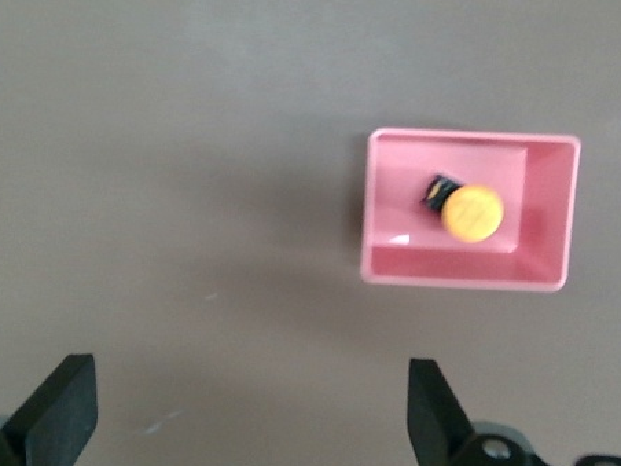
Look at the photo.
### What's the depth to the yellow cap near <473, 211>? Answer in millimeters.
356

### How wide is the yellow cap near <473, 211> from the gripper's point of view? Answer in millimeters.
40

